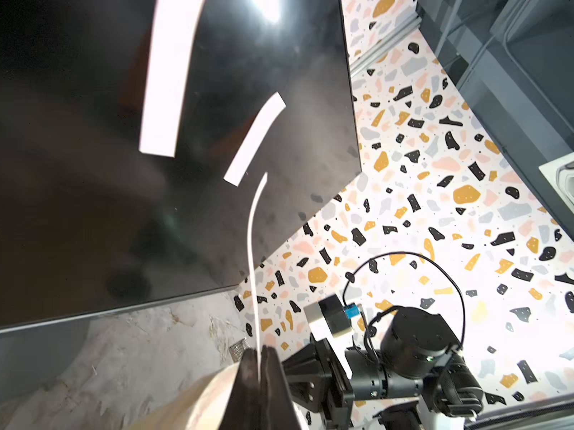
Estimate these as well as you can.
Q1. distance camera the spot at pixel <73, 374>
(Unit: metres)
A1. about 0.340m

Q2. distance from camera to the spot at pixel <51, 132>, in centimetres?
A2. about 10.4cm

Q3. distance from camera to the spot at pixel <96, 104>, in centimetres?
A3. about 11.0cm

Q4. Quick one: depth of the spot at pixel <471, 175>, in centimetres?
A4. about 74.8cm

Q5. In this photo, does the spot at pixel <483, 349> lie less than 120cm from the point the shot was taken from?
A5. yep

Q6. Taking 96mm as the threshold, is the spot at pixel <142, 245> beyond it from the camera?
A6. yep

